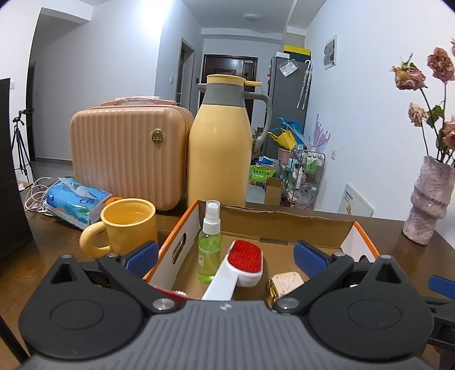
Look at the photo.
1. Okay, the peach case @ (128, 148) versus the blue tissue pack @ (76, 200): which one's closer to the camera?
The blue tissue pack sits closer.
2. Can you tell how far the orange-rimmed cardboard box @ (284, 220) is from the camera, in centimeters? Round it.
39 cm, roughly.
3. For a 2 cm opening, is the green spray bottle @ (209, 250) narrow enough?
No.
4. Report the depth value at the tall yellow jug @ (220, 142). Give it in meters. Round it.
Close to 0.40 m.
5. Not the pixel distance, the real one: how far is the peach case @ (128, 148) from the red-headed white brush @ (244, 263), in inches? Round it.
Estimated: 13 in.
